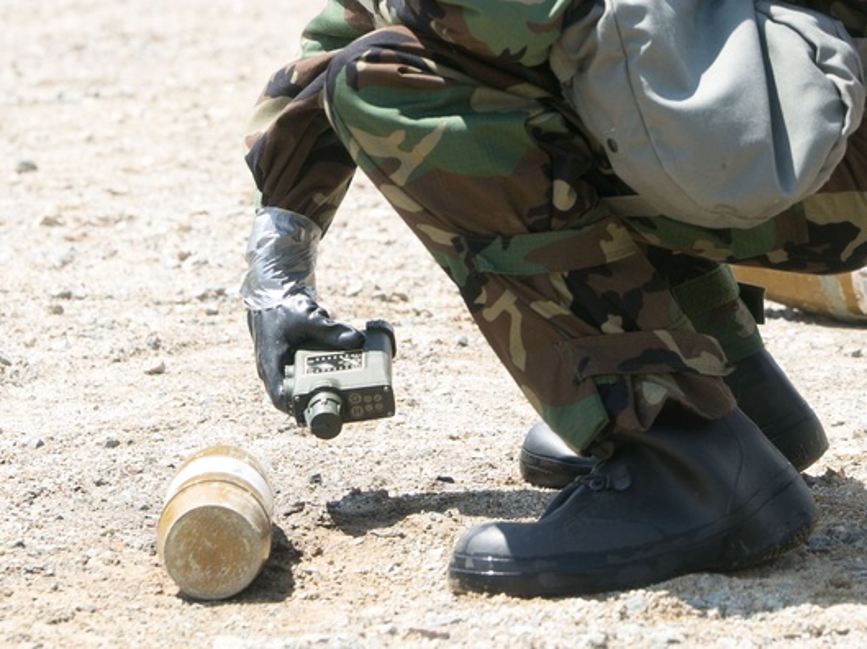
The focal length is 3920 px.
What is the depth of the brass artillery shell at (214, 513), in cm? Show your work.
Opposite edges: (214, 445), (214, 600)
Physical size: about 22.1 cm
Size in pixels = 600 - 445 = 155 px
Depth = focal length * physical size / size in pixels = 3920 * 22.1 / 155 = 558.9 cm
